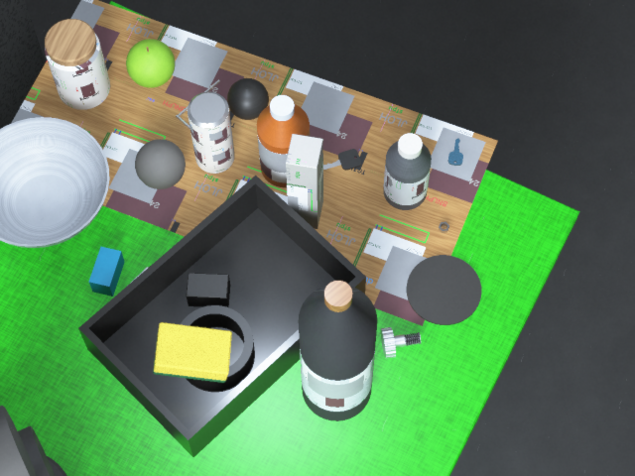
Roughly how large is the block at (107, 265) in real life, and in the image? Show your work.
True span ≈ 5.7 cm
Edges: (99, 292), (113, 250)
Span in the image = √((113 − 99)² + (292 − 250)²) = 44 px
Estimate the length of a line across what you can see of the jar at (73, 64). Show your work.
True span ≈ 7.1 cm
Edges: (51, 72), (102, 55)
Span in the image = √((102 − 51)² + (72 − 55)²) = 54 px
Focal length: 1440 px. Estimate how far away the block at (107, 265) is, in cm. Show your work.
Distance = focal length × true span / span in the image = 1440 × 5.7 / 44 = 186.5 cm
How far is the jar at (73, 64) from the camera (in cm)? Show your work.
Distance = focal length × true span / span in the image = 1440 × 7.1 / 54 = 189.3 cm
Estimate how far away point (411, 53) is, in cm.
284.7
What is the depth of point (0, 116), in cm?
231.6
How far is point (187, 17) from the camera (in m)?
2.885
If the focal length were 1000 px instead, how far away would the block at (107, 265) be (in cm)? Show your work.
Distance = focal length × true span / span in the image = 1000 × 5.7 / 44 = 129.5 cm
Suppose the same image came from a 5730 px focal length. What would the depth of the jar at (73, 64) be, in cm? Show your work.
Distance = focal length × true span / span in the image = 5730 × 7.1 / 54 = 753.4 cm
